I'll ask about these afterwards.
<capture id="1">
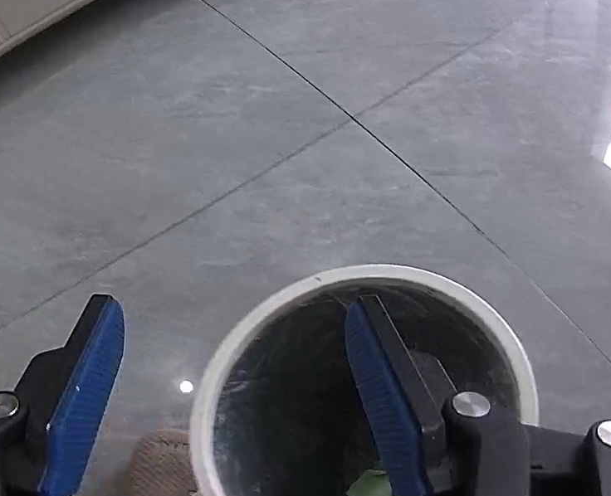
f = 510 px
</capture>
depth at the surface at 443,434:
81 mm
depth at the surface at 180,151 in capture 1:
963 mm
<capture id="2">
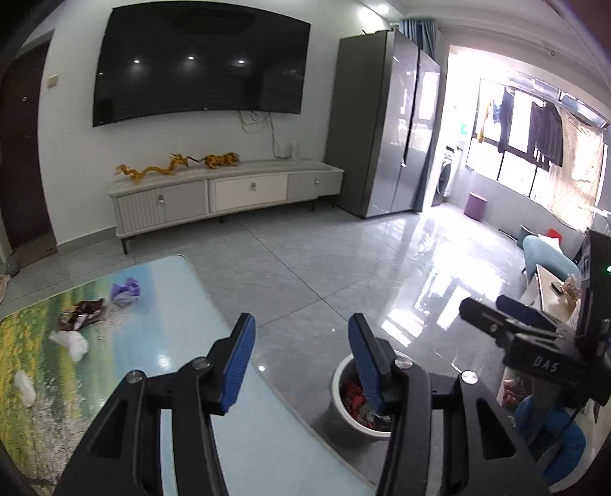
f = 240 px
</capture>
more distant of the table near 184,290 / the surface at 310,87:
The surface at 310,87
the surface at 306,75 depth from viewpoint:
1568 mm
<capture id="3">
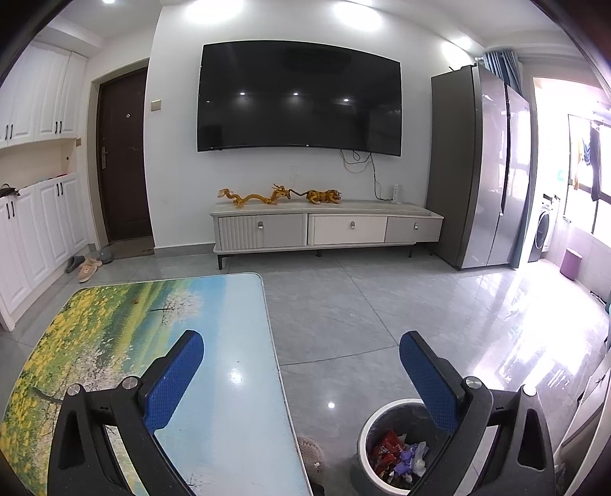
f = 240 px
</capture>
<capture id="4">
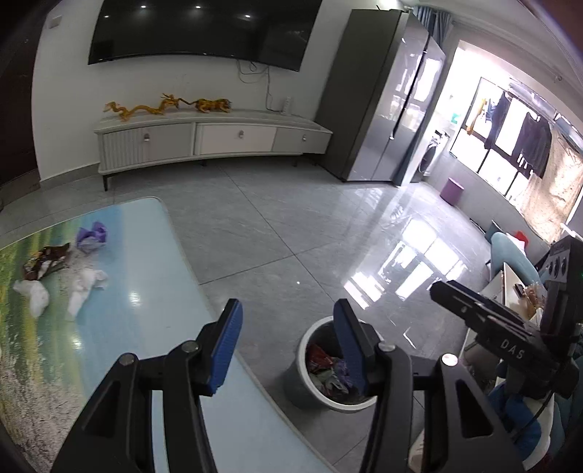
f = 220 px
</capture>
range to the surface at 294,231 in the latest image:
1208 mm
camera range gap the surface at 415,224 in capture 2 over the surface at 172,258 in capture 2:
1717 mm
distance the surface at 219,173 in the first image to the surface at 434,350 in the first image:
586 mm
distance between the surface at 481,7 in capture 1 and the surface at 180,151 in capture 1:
762 mm
